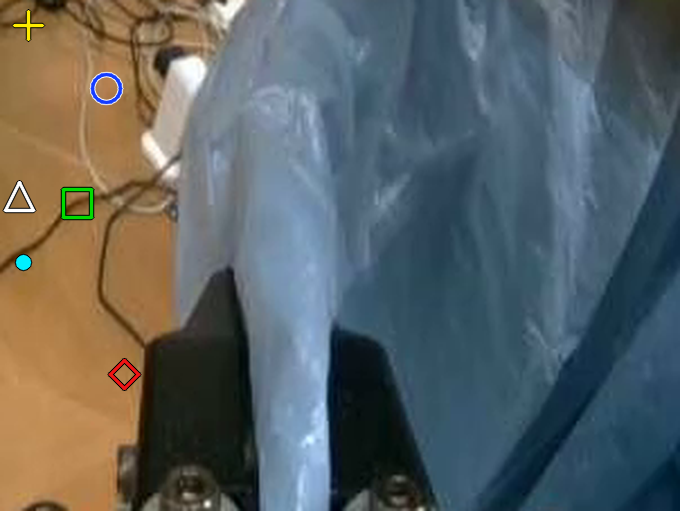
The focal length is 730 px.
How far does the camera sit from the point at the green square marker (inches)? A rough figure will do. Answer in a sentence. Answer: It's roughly 48 inches from the lens.
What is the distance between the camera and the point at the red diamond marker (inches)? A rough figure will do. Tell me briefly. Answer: About 43 inches.
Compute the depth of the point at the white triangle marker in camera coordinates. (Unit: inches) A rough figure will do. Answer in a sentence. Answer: That's 46 inches.
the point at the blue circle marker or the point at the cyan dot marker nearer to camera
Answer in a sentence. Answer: The point at the cyan dot marker is nearer.
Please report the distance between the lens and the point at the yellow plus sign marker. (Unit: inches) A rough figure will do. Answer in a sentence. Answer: The depth is 55 inches.
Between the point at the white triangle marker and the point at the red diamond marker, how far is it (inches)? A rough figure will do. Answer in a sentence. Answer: That's roughly 12 inches.
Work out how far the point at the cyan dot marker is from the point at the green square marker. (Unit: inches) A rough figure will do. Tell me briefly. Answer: Approximately 6 inches.
